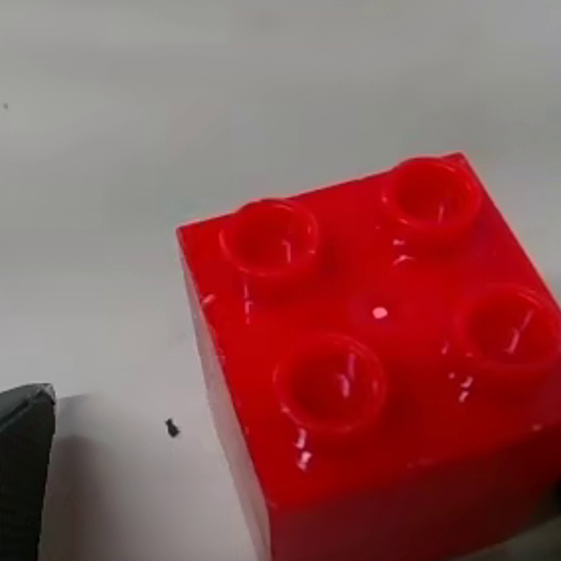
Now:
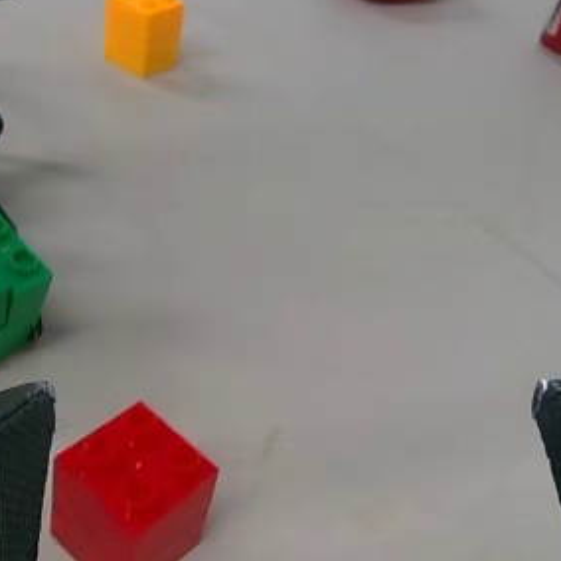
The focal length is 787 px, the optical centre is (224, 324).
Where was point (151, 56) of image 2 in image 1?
out of view
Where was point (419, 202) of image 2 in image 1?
out of view
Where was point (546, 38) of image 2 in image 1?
out of view
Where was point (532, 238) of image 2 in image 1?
out of view
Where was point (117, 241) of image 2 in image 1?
out of view
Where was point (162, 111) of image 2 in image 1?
out of view
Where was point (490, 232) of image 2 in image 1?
out of view
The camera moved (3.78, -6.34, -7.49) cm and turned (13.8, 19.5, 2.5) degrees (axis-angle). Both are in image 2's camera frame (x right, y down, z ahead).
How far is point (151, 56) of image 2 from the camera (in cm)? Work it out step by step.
Same point in image 1: out of view, so can't triangulate
Depth by eye ≈ 41.5 cm
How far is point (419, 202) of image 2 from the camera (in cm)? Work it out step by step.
Same point in image 1: out of view, so can't triangulate
Depth by eye ≈ 38.4 cm
